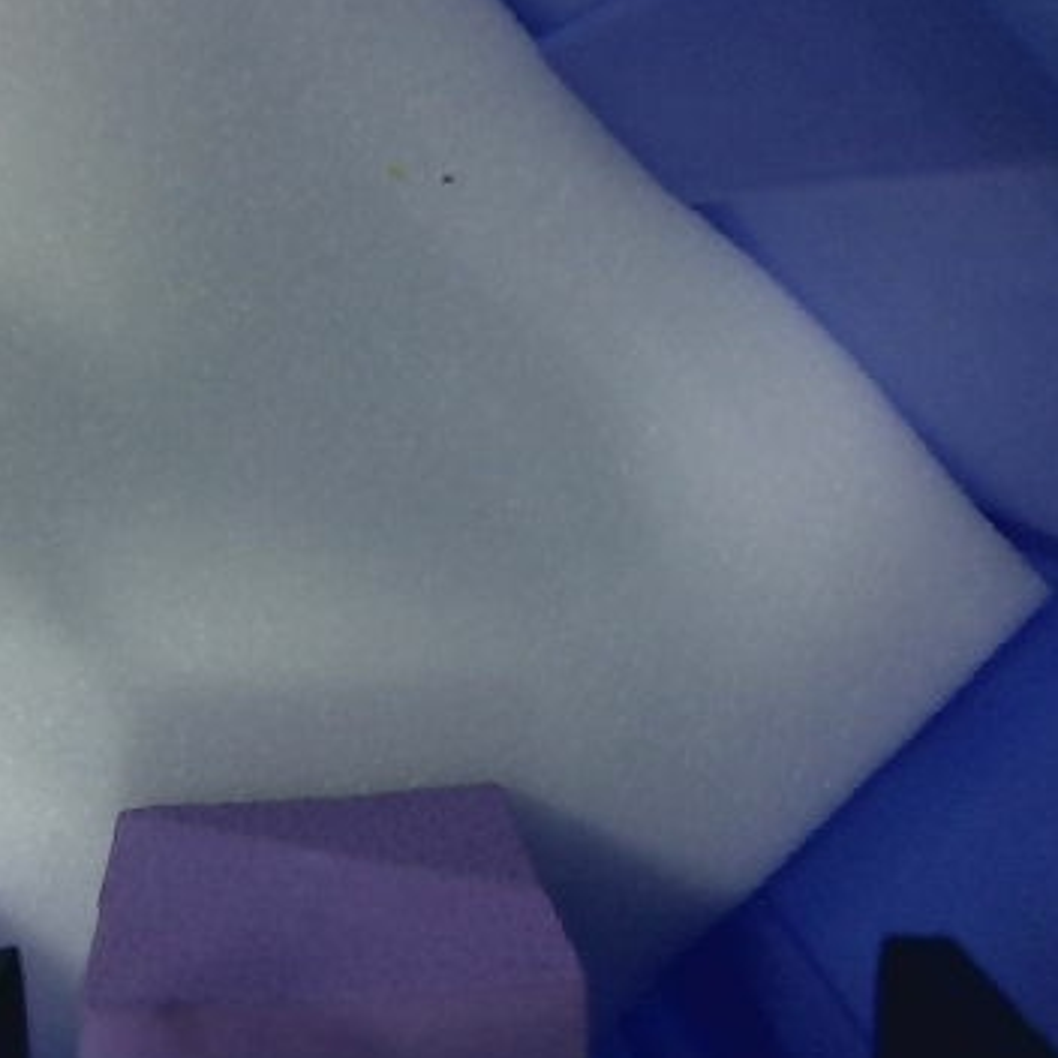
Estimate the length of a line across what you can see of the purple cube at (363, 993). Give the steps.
Physical size ≈ 5.8 cm
Edge pixels: (85, 993), (584, 993)
Apparent size = 584 − 85 = 499 px
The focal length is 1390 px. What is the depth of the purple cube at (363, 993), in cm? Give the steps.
Depth = focal length × physical size ÷ apparent size = 1390 × 5.8 ÷ 499 = 16.2 cm
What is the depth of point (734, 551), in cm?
21.7
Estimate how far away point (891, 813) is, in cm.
22.0
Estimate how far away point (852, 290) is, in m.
0.184
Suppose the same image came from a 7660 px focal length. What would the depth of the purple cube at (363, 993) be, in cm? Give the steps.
Depth = focal length × physical size ÷ apparent size = 7660 × 5.8 ÷ 499 = 89.0 cm
